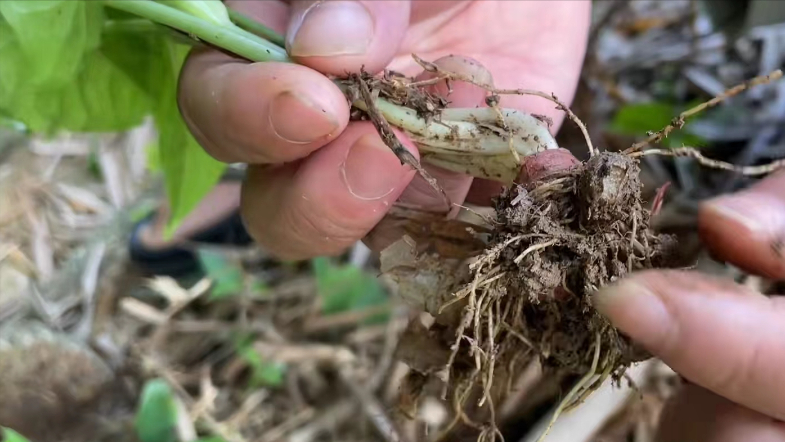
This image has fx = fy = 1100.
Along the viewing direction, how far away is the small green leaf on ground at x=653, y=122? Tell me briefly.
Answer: Approximately 27.4 inches.
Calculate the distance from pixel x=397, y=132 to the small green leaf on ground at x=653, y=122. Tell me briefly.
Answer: About 10.6 inches.
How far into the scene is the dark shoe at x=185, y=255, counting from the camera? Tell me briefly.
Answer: 31.3 inches from the camera.
